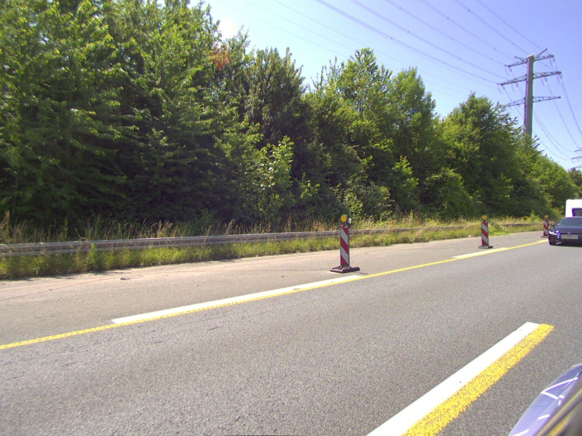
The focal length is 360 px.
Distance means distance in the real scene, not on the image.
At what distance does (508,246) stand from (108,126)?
1781 cm

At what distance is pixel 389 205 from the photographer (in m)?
28.4

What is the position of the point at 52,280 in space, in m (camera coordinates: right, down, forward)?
(-5.49, 1.39, 7.94)

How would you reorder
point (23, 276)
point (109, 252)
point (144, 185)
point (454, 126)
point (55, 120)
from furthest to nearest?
point (454, 126) > point (144, 185) > point (55, 120) > point (109, 252) > point (23, 276)

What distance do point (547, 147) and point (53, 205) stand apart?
69378 mm

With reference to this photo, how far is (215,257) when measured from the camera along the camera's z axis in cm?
1211

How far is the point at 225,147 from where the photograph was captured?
16100mm

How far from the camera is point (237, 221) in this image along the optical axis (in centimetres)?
1841

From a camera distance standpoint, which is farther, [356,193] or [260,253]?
[356,193]

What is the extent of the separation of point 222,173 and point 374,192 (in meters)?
11.6

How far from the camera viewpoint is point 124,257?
10057mm

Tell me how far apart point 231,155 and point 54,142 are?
6.98 meters

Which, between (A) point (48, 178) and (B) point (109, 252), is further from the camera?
(A) point (48, 178)

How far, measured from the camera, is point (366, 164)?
2697 cm

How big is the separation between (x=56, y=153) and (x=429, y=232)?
19.6 metres

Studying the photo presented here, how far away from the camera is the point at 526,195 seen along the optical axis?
1955 inches

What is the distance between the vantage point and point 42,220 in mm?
12641

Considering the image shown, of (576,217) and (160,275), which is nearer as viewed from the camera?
(160,275)

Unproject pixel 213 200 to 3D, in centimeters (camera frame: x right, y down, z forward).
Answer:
(-400, -85, 1825)

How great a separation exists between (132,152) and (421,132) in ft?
86.1

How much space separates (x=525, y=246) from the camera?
17.4 m

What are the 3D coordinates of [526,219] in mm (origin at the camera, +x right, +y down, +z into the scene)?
(23128, 180, 37580)

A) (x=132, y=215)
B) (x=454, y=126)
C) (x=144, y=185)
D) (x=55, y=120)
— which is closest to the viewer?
(x=55, y=120)
